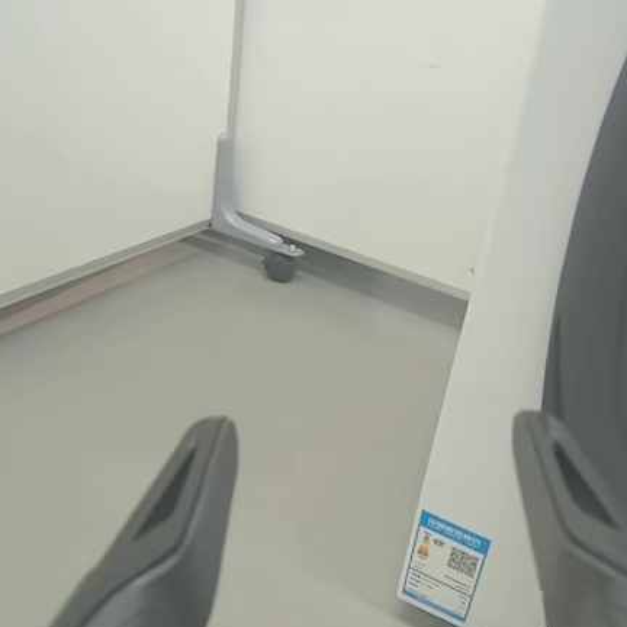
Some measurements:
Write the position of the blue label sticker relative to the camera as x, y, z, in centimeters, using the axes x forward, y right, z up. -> [59.3, 7.6, -20.3]
